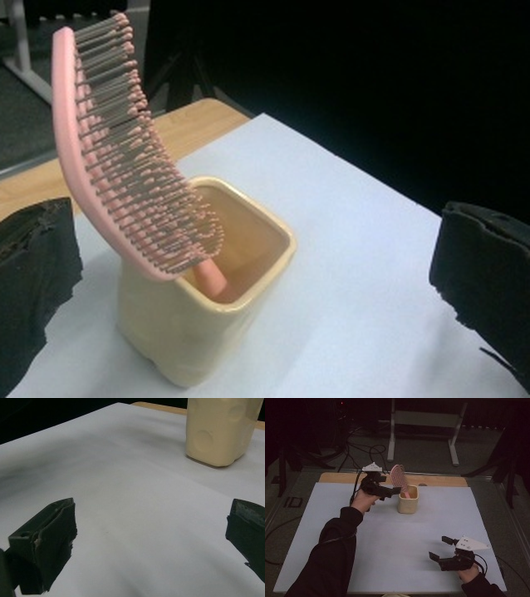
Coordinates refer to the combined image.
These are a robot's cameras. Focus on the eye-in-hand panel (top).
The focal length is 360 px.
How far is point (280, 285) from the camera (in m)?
0.33
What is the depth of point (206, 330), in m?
0.18
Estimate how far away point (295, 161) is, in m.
0.48
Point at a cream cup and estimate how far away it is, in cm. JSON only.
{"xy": [201, 305], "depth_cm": 17.1}
